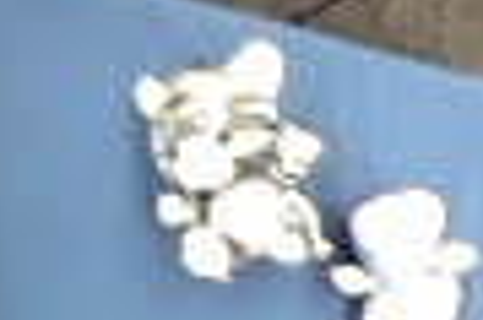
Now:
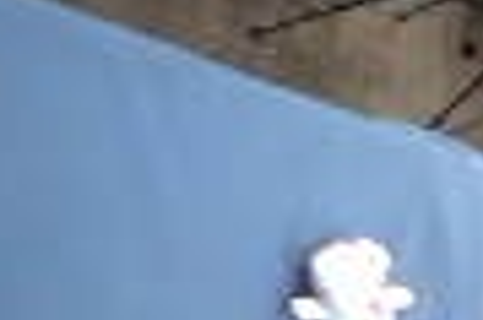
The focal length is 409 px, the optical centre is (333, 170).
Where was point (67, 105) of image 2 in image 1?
[66, 66]
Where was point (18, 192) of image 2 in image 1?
[18, 159]
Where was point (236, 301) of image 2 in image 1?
[271, 276]
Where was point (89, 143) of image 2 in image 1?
[90, 102]
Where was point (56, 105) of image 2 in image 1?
[55, 67]
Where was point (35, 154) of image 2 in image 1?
[34, 119]
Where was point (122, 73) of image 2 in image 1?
[122, 28]
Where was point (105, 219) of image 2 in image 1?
[111, 182]
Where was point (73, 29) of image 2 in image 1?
out of view
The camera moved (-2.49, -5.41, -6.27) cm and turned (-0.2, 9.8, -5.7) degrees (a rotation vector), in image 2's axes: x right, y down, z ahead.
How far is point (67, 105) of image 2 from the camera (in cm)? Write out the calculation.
Match in image 1: (66, 66)
Lens distortion: too large to triangulate
Estimated depth ≈ 31.6 cm
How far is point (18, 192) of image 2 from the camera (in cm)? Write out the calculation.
Match in image 1: (18, 159)
Lens distortion: too large to triangulate
Estimated depth ≈ 28.8 cm
